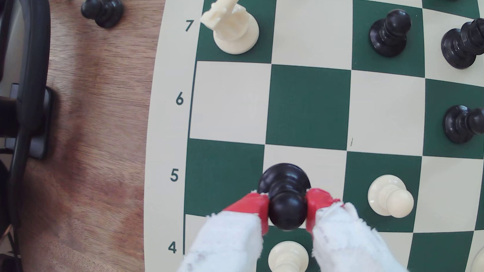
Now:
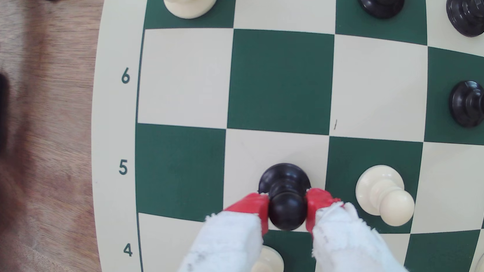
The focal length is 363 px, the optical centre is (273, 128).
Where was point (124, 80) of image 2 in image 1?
[178, 102]
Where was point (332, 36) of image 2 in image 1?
[349, 71]
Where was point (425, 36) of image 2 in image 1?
[423, 70]
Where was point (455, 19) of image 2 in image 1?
[448, 54]
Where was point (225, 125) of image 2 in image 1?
[264, 141]
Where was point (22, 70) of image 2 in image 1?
[76, 87]
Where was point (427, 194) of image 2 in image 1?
[427, 199]
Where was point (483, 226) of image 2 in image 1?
[476, 228]
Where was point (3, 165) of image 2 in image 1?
[50, 172]
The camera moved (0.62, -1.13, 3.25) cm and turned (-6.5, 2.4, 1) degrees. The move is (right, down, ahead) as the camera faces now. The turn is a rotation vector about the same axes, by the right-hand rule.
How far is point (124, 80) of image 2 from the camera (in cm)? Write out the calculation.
Match in image 1: (178, 102)
Lens distortion: too large to triangulate
Depth by eye ≈ 13.2 cm
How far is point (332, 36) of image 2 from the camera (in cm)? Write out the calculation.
Match in image 1: (349, 71)
Lens distortion: too large to triangulate
Depth by eye ≈ 12.6 cm
